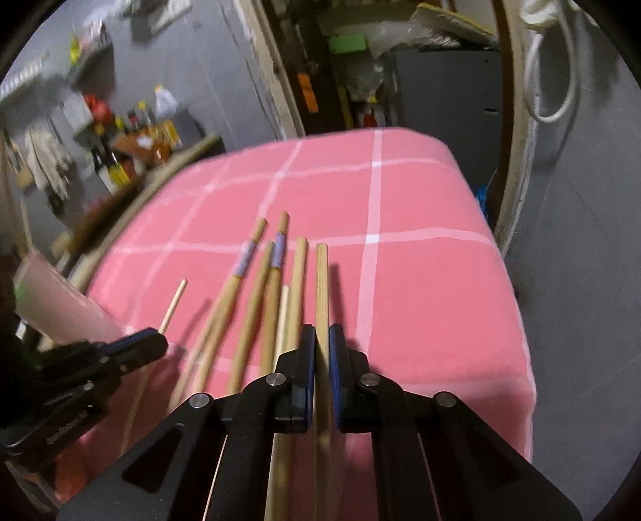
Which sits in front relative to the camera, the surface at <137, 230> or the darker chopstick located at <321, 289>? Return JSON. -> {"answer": "darker chopstick located at <321, 289>"}
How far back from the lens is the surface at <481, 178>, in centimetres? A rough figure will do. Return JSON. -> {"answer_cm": 92}
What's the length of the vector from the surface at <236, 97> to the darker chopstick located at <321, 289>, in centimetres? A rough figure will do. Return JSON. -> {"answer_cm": 71}
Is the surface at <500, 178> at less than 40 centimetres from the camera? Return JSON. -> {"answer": false}
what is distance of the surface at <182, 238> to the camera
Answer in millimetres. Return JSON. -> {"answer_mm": 243}
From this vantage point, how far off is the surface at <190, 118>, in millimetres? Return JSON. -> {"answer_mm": 578}
